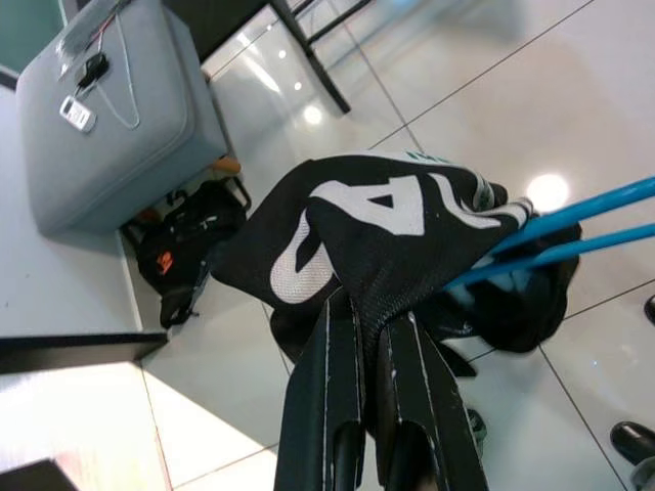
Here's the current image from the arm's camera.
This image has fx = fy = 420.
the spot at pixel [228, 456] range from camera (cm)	108.0
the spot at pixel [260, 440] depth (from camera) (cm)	105.0
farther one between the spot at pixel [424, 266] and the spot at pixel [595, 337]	spot at pixel [595, 337]
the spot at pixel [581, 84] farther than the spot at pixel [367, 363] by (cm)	80.0
